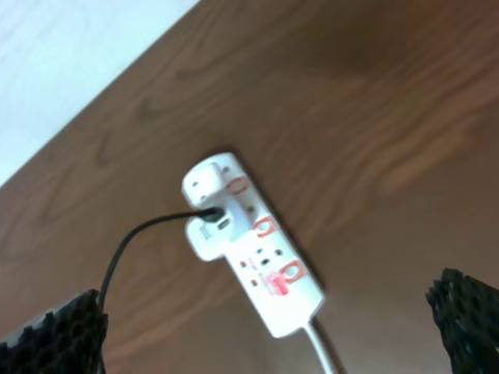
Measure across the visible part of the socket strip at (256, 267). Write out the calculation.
Real span ≈ 20.3 cm
Edge pixels: (192, 170), (298, 329)
Span in the image = sqrt((298 - 192)^2 + (329 - 170)^2) = 191 px
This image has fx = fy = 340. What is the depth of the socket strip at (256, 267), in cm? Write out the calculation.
Distance from the camera = focal length * real span / span in the image = 340 * 20.3 / 191 = 36.1 cm
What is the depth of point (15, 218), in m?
0.529
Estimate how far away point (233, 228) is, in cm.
32.9
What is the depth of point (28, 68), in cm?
41.5
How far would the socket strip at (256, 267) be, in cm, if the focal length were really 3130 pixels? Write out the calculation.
Distance from the camera = focal length * real span / span in the image = 3130 * 20.3 / 191 = 332.7 cm
